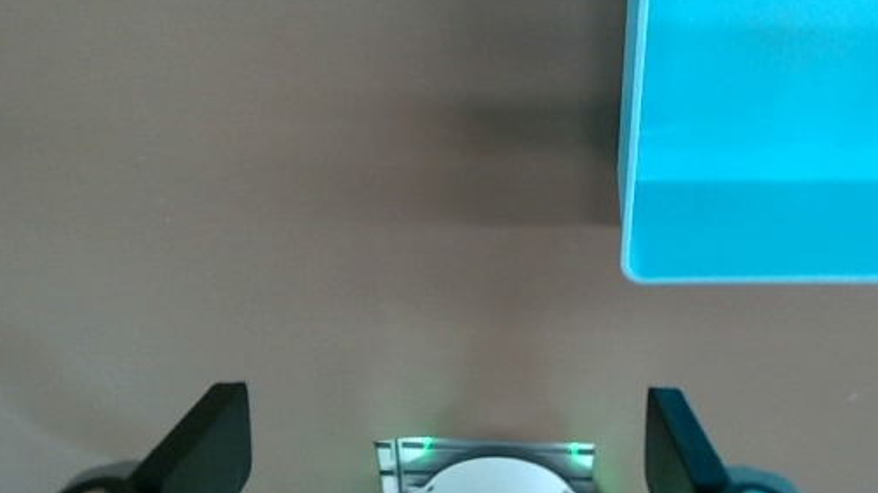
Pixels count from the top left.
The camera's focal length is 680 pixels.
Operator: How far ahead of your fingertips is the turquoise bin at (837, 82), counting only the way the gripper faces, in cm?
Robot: About 27.2 centimetres, forward only.
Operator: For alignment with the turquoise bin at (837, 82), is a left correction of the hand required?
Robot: No.
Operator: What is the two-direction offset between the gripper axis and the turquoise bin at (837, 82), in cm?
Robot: Shift 22.9 centimetres right and 7.7 centimetres up.
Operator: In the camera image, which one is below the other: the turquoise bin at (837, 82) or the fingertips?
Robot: The fingertips appear below the turquoise bin at (837, 82) in the camera image.
